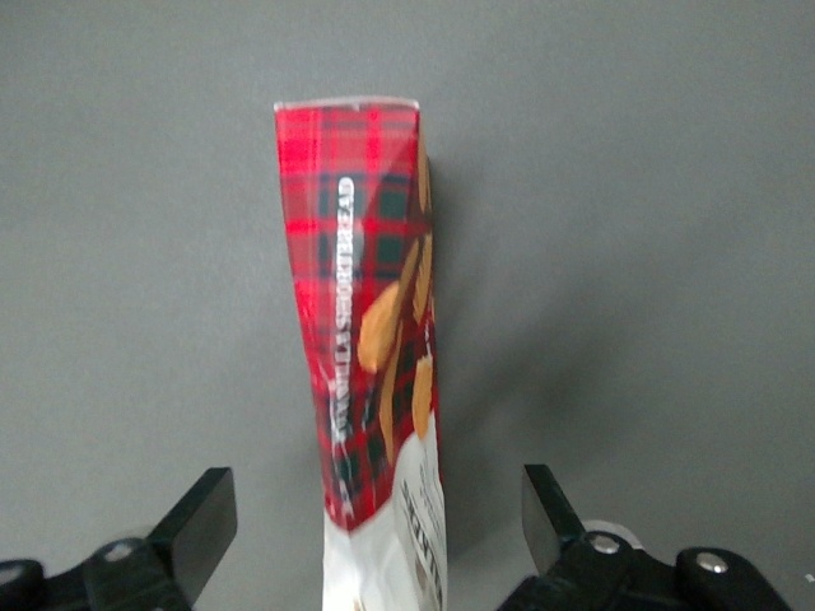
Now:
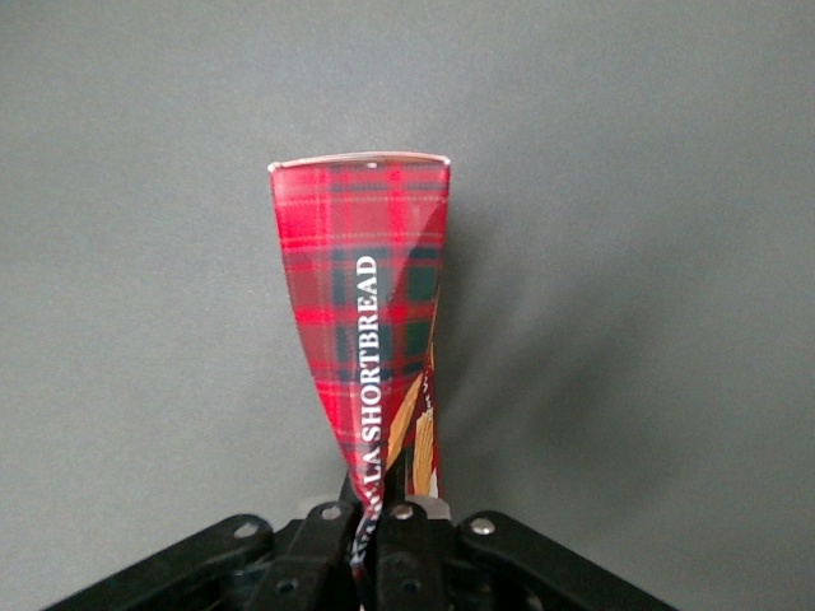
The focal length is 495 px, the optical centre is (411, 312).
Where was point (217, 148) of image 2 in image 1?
[217, 116]
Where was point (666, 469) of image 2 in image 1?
[621, 416]
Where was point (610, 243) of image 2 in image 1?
[573, 210]
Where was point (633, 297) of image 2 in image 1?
[593, 259]
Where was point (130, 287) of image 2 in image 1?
[134, 243]
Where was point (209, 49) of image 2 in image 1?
[211, 24]
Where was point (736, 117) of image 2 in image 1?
[685, 99]
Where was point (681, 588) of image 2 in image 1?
[634, 525]
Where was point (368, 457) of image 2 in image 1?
moved
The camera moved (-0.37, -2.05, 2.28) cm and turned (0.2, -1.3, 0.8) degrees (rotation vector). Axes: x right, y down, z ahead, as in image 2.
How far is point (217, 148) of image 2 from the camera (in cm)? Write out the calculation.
Match in image 1: (217, 116)
Lens distortion: small
With the camera's turn undone = (217, 116) rotated by (-0.2, 1.3, -0.8) degrees = (227, 122)
Shift in y = 122 - 148 = -26 px
Pixels from centre = 122 - 312 = -190 px
Depth = (focal length * move down - pixels from centre * move ahead) / shift = (495 * (-2.05) - (-190) * 2.28) / (-26) = (-1014.75 - (-433.2)) / (-26) = -581.55 / (-26) = 22.4 cm
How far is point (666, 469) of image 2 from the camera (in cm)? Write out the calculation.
Match in image 1: (621, 416)
Lens distortion: small
With the camera's turn undone = (621, 416) rotated by (-0.2, 1.3, -0.8) degrees = (636, 416)
Shift in y = 416 - 469 = -53 px
Pixels from centre = 416 - 312 = 104 px
Depth = (focal length * move down - pixels from centre * move ahead) / shift = (495 * (-2.05) - 104 * 2.28) / (-53) = (-1014.75 - 237.12) / (-53) = -1251.87 / (-53) = 23.6 cm
